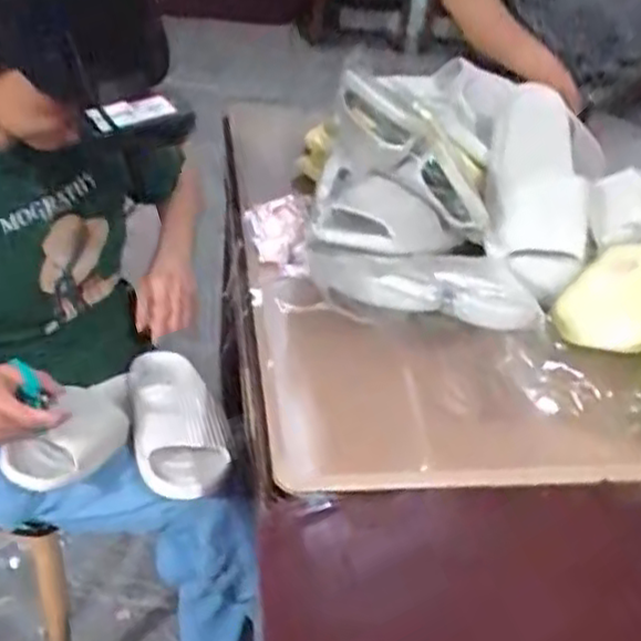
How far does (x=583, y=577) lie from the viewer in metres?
0.583

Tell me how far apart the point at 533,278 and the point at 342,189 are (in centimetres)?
25.3

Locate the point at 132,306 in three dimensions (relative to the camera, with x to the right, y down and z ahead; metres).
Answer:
(-0.242, -0.019, 0.952)

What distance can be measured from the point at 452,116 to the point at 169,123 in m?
0.409

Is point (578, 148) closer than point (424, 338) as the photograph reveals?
No

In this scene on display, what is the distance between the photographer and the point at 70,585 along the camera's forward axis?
133.0cm

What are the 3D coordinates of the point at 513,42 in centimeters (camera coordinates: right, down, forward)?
(41.1, -59.3, 157.5)

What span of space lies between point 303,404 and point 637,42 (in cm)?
111.0

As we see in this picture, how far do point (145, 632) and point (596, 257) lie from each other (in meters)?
1.010

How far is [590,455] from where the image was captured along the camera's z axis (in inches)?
26.38

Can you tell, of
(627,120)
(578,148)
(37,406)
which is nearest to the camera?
(37,406)

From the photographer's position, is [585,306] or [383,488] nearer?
[383,488]

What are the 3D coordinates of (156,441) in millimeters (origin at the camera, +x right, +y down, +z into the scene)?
(-180, 133, 815)

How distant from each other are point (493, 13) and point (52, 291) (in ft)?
3.605

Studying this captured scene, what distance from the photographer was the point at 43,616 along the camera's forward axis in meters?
1.328

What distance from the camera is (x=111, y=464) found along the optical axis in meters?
0.840

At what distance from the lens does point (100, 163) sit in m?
0.817

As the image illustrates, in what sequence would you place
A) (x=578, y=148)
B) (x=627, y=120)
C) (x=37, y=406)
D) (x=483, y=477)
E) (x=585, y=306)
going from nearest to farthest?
(x=483, y=477), (x=37, y=406), (x=585, y=306), (x=578, y=148), (x=627, y=120)

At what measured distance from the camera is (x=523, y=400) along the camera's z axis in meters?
0.690

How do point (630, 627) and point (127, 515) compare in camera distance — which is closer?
point (630, 627)

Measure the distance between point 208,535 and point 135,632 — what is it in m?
0.606

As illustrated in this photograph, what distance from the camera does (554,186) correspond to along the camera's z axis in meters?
0.897

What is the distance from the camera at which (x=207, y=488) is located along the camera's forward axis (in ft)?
2.624
